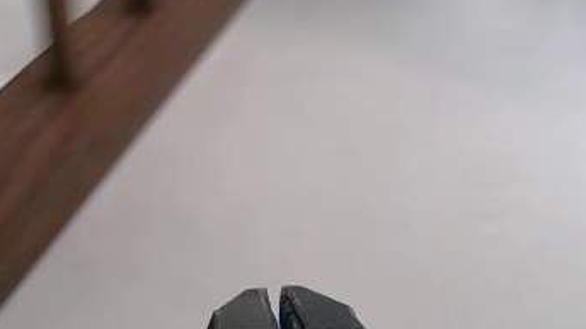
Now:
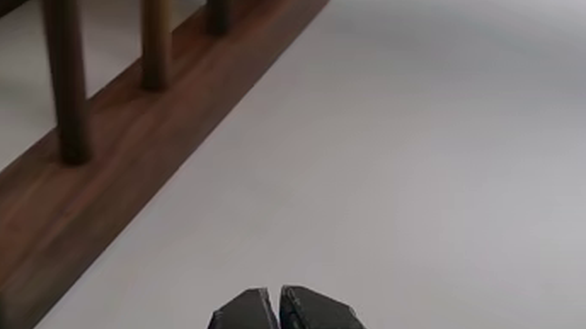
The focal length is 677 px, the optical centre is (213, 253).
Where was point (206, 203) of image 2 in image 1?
[134, 227]
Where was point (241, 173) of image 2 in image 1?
[176, 184]
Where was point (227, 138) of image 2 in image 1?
[160, 140]
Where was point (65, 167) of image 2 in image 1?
out of view
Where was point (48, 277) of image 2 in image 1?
out of view
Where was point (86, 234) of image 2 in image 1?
out of view
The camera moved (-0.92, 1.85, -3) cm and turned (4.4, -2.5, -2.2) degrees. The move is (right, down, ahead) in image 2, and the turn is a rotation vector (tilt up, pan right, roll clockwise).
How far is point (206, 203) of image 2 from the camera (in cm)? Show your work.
Match in image 1: (134, 227)
Lens distortion: small
Without the rotation = (134, 227) rotated by (-4.4, 2.5, 2.2) degrees = (164, 277)
Disparity in y = 277 - 203 = 74 px
Pixels from centre = 277 - 253 = 24 px
Depth = (focal length · move down - pixels from centre · move ahead) / disparity = (677 · 1.85 - 24 · (-3)) / 74 = (1252.45 - (-72)) / 74 = 1324.45 / 74 = 17.9 cm
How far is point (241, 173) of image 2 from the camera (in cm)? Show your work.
Match in image 1: (176, 184)
Lens distortion: small
Without the rotation = (176, 184) rotated by (-4.4, 2.5, 2.2) degrees = (207, 235)
Disparity in y = 235 - 173 = 62 px
Pixels from centre = 235 - 253 = -18 px
Depth = (focal length · move down - pixels from centre · move ahead) / disparity = (677 · 1.85 - (-18) · (-3)) / 62 = (1252.45 - 54) / 62 = 1198.45 / 62 = 19.3 cm
